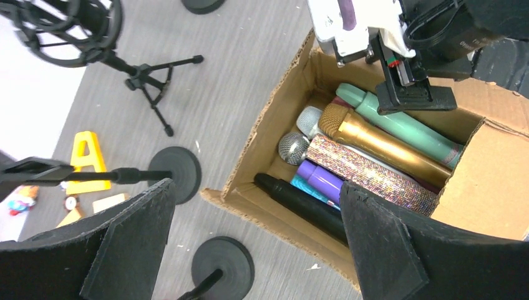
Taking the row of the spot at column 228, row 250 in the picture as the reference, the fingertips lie above it.
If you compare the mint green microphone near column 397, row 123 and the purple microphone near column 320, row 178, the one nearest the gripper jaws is the purple microphone.
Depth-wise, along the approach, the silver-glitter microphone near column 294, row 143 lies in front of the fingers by 187 mm.
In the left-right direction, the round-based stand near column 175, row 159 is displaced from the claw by 161 mm to the left.
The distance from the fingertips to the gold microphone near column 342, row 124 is 234 mm.
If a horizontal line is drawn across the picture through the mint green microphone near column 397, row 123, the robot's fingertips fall below it.
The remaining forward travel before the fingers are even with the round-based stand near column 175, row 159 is 227 mm.
